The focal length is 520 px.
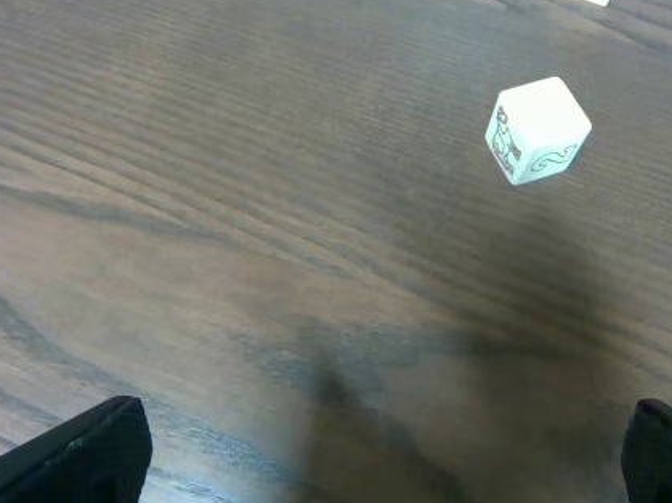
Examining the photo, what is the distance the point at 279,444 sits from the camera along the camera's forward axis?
182 mm

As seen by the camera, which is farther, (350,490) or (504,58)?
(504,58)

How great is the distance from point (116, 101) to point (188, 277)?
0.323ft

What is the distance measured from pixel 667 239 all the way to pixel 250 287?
6.94 inches

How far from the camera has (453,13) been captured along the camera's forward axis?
27.0 cm

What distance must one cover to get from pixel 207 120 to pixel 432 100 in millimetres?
105

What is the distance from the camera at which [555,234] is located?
0.699ft

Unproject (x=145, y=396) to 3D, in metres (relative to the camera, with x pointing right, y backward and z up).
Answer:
(-0.067, -0.191, -0.051)

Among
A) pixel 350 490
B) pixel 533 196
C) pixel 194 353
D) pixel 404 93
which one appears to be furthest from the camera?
pixel 404 93

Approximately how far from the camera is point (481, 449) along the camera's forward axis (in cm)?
17.9

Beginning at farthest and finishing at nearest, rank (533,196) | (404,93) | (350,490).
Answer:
(404,93)
(533,196)
(350,490)

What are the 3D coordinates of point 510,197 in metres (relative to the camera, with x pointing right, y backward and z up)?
(0.076, -0.221, 0.023)

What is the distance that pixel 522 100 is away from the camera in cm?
20.6

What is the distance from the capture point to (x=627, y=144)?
23.3 centimetres

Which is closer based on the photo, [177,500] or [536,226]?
[177,500]

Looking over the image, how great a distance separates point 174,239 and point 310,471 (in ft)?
0.344

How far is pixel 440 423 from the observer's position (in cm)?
18.3

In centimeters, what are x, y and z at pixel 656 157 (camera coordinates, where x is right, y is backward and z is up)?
(15.0, -22.9, 4.4)

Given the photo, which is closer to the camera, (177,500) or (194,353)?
(177,500)

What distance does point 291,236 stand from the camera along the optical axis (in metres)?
0.216

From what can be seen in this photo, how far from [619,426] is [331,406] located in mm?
105

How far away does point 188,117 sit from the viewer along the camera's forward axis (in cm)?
24.3

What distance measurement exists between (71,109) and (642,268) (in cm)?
26.1
